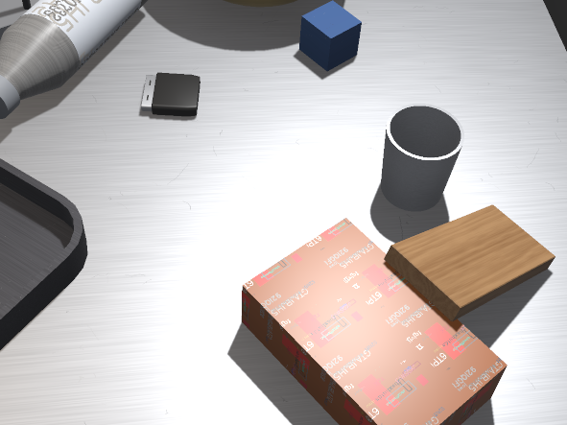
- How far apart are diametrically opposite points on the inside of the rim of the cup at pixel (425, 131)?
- 5 cm
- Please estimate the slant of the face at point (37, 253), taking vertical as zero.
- 90 degrees
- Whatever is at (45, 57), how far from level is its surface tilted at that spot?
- 53 degrees
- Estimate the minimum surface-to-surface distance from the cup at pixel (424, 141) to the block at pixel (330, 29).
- 10 cm
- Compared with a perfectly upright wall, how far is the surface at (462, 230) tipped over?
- 69 degrees
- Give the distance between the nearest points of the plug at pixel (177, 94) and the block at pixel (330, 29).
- 9 cm
